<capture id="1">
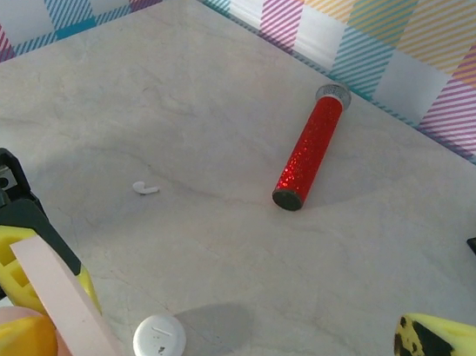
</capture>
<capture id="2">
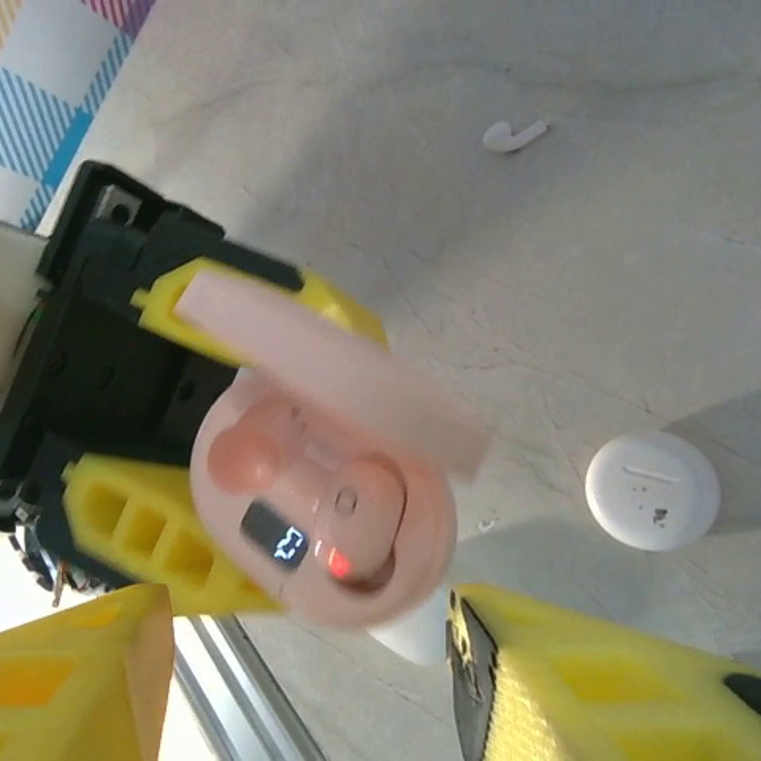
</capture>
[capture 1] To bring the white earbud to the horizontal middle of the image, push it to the right.
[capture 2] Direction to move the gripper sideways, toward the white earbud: right.
